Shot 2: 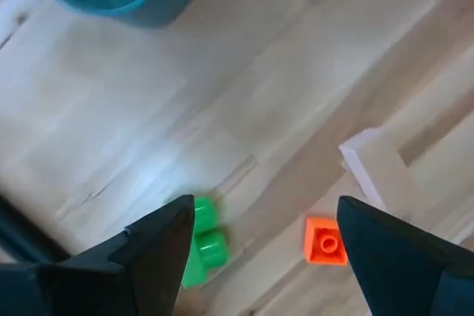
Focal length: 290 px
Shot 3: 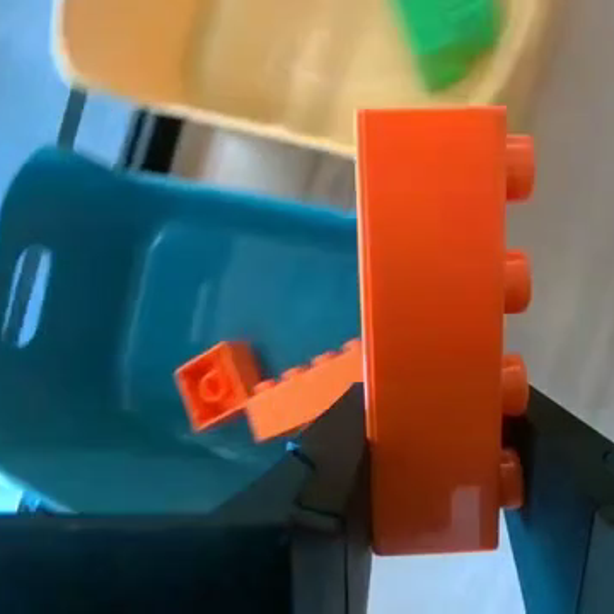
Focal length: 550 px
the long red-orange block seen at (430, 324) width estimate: 21 millimeters.
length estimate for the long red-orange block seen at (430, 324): 66 millimeters.
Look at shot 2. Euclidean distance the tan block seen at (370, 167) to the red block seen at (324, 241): 71 millimeters.
